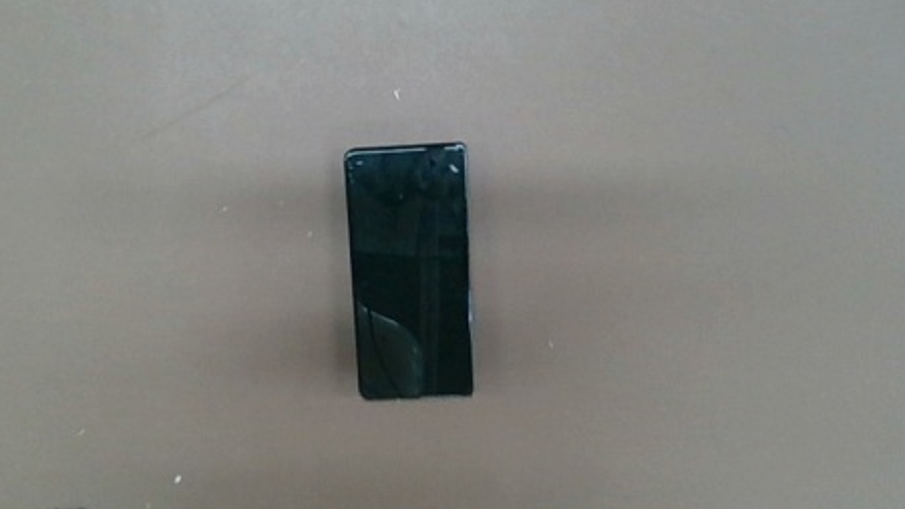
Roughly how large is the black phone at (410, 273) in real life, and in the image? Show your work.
Real size ≈ 15.3 cm
Edge pixels: (404, 147), (417, 396)
Apparent size = √((417 − 404)² + (396 − 147)²) = 249 px
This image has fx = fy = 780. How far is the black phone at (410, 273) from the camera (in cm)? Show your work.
Depth = focal length × real size ÷ apparent size = 780 × 15.3 ÷ 249 = 47.9 cm
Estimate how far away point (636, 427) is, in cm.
49.6
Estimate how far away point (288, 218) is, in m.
0.470
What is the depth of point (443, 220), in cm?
45.9
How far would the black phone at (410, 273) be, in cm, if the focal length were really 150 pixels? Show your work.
Depth = focal length × real size ÷ apparent size = 150 × 15.3 ÷ 249 = 9.2 cm
